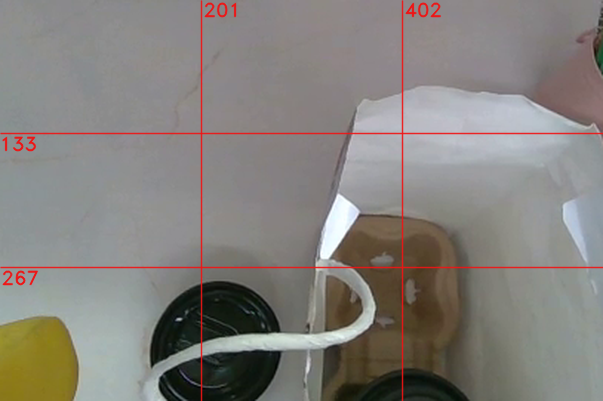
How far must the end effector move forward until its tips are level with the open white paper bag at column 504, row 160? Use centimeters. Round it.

20 centimetres.

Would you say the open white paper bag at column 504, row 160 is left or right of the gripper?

Right.

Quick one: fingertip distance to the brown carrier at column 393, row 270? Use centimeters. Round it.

40 centimetres.

